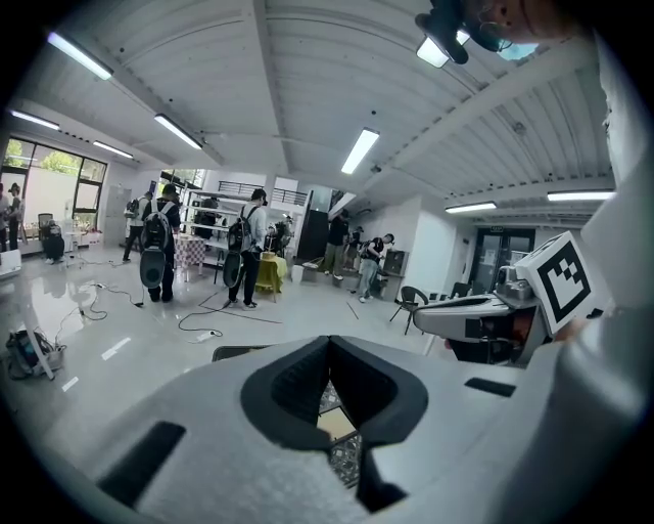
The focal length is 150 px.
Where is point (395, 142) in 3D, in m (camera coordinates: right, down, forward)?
(1.053, -1.793, 1.890)

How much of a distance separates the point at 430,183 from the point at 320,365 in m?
3.801

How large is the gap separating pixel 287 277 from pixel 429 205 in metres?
4.006

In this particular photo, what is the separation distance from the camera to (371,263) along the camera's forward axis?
331.0 centimetres

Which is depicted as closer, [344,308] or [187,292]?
[187,292]

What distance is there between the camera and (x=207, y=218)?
3.187 meters

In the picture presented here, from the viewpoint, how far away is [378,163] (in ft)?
8.521

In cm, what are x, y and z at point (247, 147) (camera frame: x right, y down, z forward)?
(-163.7, -234.3, 257.5)

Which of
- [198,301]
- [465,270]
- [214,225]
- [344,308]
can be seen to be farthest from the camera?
[465,270]

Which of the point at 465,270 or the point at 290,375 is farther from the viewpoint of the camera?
the point at 465,270

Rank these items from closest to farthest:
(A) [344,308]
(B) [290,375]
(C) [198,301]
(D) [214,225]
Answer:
(B) [290,375] < (C) [198,301] < (A) [344,308] < (D) [214,225]

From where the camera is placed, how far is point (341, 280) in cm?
396.2

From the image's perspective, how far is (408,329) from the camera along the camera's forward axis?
228.0cm

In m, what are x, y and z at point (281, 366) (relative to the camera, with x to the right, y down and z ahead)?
(-0.022, 0.051, 0.064)

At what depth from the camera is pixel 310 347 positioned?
0.088 meters

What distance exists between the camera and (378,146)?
2.099 m

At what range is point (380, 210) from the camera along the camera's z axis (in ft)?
15.223

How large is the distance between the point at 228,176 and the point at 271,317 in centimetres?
435.4

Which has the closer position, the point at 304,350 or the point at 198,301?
the point at 304,350

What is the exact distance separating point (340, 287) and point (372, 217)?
2654 mm

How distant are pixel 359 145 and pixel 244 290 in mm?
2478

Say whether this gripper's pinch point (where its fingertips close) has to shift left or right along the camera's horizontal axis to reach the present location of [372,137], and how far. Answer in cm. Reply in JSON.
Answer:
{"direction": "right", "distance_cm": 53.2}

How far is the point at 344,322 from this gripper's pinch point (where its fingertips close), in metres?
2.295

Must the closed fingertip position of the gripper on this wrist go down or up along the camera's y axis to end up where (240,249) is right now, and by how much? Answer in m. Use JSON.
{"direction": "up", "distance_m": 0.201}

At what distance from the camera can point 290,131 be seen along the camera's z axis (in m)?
2.050

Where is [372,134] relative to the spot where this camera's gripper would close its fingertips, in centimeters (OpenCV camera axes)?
(51.8, -150.2, 133.1)

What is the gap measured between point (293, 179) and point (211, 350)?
3.920m
